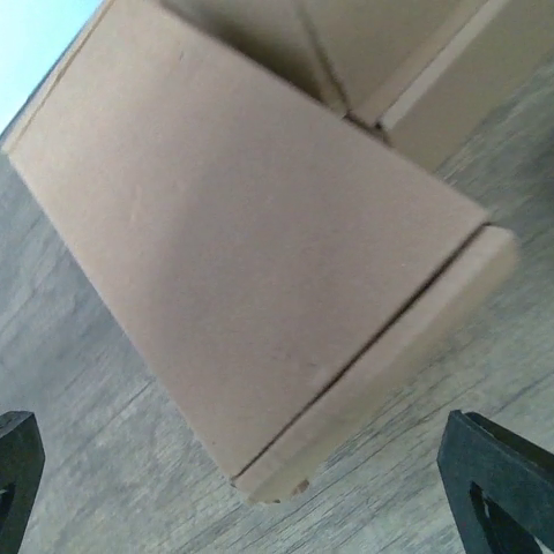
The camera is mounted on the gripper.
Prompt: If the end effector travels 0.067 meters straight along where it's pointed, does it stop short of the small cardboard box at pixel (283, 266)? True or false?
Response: false

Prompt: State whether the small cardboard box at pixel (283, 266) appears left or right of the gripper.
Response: right

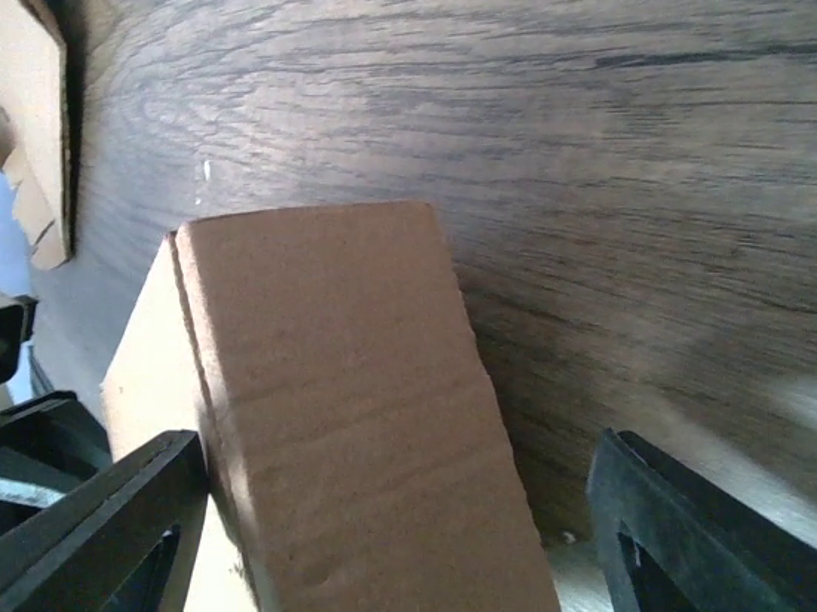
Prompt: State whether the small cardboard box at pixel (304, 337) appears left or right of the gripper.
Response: left

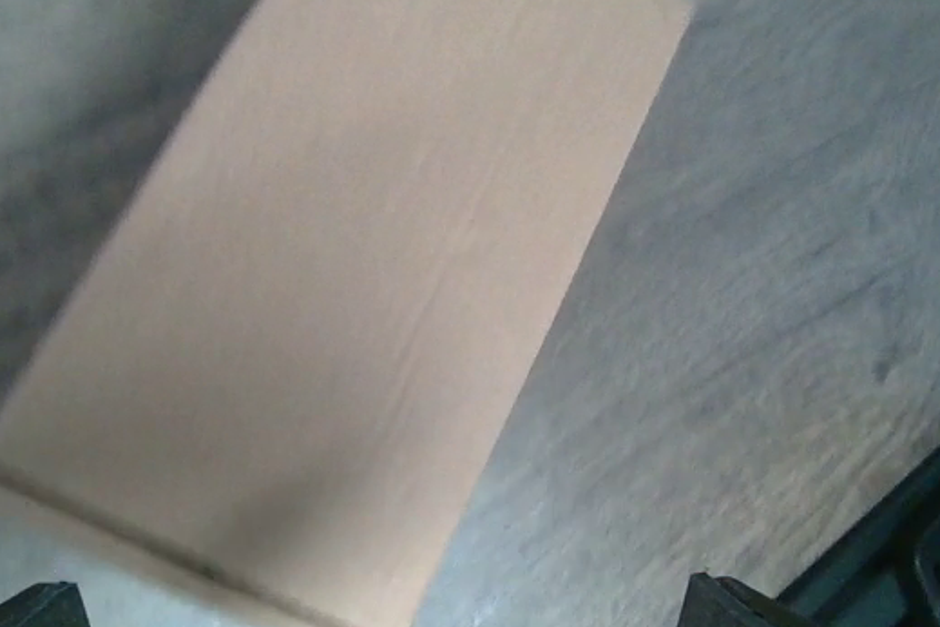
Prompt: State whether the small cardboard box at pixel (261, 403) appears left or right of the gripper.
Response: left

